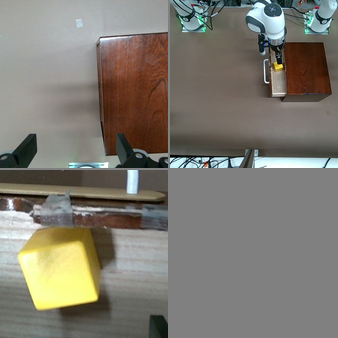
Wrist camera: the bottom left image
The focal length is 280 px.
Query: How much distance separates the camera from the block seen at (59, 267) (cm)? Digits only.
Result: 20.4
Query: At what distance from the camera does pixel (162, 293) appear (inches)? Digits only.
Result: 10.3
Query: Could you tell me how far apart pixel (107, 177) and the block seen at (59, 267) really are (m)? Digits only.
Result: 0.180
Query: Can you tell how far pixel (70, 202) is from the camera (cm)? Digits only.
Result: 17.1
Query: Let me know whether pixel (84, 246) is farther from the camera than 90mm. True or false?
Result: True.
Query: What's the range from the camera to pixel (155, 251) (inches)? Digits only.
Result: 9.6
